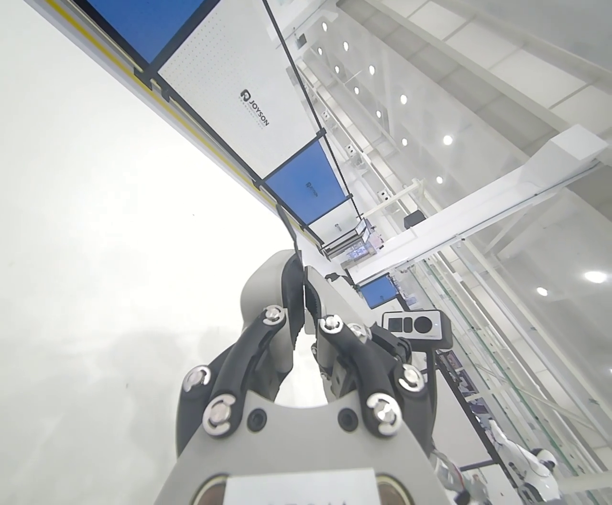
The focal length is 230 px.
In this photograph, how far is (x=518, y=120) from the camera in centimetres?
261.7

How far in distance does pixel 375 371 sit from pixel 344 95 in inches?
276.74

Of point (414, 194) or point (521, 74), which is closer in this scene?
point (521, 74)

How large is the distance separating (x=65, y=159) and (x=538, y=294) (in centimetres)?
540.7

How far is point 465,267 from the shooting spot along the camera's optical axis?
467.4cm

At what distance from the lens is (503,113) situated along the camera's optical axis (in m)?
2.745

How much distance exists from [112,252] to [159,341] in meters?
0.091

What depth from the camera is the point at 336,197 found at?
334.7 cm

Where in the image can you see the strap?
(289, 230)

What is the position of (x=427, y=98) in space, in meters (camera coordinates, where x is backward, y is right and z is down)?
(-3.592, 2.129, -2.787)

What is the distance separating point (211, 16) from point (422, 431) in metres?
2.282

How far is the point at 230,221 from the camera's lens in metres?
0.419

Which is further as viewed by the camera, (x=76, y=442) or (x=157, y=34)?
(x=157, y=34)

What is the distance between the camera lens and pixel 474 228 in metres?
2.897

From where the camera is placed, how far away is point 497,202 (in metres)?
2.608

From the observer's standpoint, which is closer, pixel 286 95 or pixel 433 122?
pixel 286 95

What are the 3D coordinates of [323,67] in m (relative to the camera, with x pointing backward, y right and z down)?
(-5.653, 0.610, -5.174)

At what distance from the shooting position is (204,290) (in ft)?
0.881
